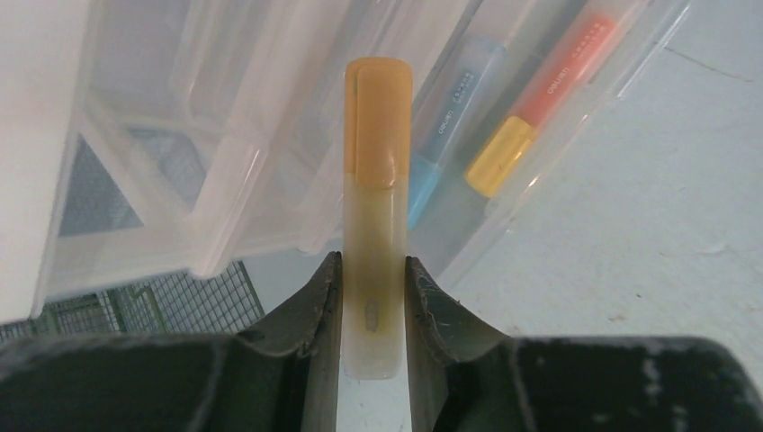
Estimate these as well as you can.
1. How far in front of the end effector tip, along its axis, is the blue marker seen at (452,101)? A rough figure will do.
Around 0.11 meters.
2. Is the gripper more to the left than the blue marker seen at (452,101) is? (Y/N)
Y.
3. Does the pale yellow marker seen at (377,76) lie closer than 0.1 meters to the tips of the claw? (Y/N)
Y.
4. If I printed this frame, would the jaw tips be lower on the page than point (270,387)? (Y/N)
N.
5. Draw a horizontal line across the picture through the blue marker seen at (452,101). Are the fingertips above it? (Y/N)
N.
